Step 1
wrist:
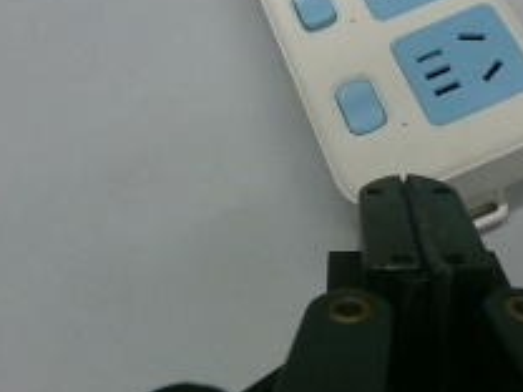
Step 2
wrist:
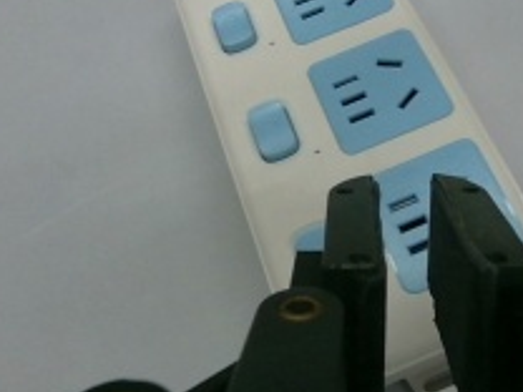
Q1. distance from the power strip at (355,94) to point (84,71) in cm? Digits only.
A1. 12.2

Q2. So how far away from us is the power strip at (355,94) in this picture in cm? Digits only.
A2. 15.7

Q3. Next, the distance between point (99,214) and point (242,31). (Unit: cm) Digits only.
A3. 8.1

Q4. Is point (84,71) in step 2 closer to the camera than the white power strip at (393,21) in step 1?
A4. No.

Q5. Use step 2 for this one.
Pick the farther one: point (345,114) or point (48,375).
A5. point (48,375)

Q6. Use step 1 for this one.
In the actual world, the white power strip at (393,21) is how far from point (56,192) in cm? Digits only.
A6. 13.9

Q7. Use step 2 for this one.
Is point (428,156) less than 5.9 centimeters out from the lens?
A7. No.

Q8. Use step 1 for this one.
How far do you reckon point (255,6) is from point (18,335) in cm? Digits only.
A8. 14.9

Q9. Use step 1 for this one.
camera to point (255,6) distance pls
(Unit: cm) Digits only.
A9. 22.7

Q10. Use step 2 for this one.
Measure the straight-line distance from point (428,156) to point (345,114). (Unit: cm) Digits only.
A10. 2.7

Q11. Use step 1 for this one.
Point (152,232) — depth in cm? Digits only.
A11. 20.0

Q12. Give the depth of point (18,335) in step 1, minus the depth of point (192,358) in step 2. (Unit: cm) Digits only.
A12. 2.9

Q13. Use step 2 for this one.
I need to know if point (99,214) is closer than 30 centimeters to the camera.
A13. Yes.

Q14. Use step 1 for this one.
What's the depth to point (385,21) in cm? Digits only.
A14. 16.7

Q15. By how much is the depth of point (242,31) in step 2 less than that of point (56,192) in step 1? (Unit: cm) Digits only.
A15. 4.5

